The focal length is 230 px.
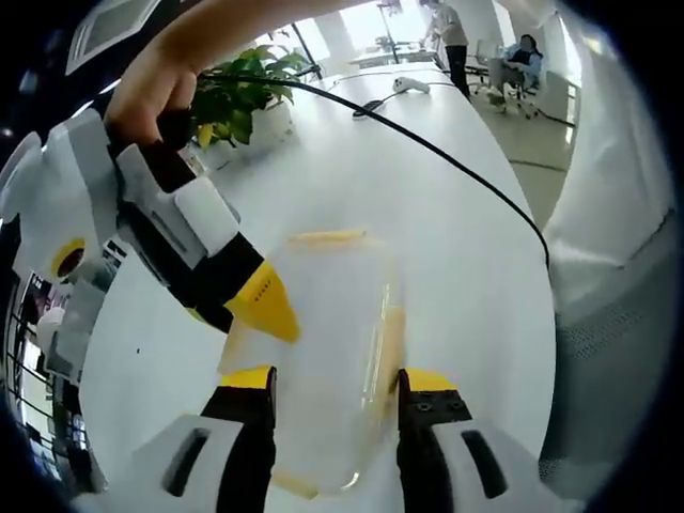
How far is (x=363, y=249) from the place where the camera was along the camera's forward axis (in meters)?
0.253

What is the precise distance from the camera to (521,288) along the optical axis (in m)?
0.166

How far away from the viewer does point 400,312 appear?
0.199 m

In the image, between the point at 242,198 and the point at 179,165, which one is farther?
the point at 242,198

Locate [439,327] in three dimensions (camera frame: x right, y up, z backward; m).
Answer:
(0.088, -0.056, -0.179)

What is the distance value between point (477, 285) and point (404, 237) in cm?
9.7

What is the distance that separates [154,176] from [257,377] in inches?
4.19

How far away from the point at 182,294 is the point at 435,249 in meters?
0.234

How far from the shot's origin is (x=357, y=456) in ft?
0.443

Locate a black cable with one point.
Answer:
[429,143]

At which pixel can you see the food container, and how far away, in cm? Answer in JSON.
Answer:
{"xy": [327, 352], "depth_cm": 20.0}

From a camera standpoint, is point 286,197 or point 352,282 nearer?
point 352,282

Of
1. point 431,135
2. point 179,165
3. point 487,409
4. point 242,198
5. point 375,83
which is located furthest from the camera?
point 375,83

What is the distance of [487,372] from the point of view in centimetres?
14.1

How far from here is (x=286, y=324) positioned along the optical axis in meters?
0.121

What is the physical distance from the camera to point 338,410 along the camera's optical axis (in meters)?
0.164

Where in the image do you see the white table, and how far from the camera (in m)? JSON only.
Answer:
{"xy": [449, 245], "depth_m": 0.220}

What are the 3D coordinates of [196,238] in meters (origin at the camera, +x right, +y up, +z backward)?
(-0.061, 0.010, -0.082)

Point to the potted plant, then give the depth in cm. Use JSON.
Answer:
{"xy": [237, 96], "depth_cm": 37.6}

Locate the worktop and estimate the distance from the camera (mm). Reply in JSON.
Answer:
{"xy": [429, 224], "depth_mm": 243}

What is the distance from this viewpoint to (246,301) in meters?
0.097

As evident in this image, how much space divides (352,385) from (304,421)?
5.7 cm
